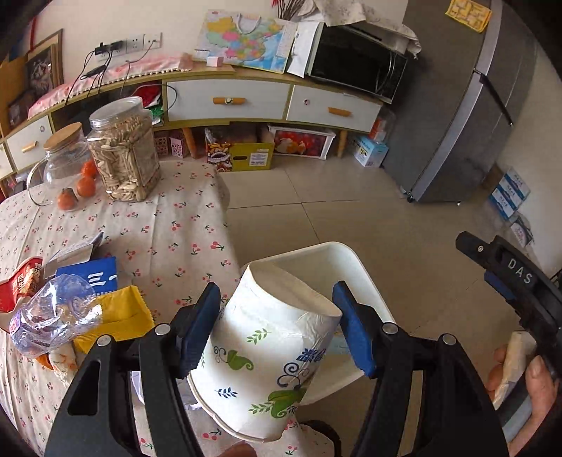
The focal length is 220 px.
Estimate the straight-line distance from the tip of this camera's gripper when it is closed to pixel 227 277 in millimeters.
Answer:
138

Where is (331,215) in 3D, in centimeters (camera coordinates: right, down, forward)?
(20.9, -6.5, 81.7)

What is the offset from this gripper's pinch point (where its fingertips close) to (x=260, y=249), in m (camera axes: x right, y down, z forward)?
(-0.051, 0.017, 0.533)

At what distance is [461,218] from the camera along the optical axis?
1061 mm

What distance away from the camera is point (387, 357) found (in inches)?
2.28

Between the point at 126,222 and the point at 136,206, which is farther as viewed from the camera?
the point at 136,206

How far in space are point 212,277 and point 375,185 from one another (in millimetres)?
1026

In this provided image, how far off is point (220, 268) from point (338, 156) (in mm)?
1052

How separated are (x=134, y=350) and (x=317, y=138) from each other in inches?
42.35

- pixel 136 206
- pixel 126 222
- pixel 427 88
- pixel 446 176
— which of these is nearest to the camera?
pixel 126 222

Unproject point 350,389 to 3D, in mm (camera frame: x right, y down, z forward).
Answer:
(193, 410, 434)

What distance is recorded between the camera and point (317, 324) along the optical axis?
3.09 inches

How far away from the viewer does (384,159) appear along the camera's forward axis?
111.9 cm

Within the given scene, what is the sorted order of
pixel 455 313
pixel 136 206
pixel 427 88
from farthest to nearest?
1. pixel 427 88
2. pixel 455 313
3. pixel 136 206

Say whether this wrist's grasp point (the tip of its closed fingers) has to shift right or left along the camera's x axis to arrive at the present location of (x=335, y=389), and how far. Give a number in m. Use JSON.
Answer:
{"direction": "right", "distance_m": 0.078}

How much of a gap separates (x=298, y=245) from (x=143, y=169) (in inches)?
20.66

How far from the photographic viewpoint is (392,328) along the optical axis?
72mm

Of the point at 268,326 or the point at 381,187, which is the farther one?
the point at 381,187

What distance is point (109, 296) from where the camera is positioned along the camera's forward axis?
5.73 inches

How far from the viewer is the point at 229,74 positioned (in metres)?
0.614

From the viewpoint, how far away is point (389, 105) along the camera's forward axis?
0.942 metres

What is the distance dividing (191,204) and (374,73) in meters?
0.908

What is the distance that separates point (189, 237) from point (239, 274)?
0.085 metres

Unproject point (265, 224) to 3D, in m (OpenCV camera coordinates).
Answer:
(-0.040, -0.027, 0.728)

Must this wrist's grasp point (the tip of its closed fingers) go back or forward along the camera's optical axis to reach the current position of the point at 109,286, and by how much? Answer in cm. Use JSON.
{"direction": "forward", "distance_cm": 3.7}

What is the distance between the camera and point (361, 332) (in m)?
0.074

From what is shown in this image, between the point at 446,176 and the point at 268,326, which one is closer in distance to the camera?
the point at 268,326
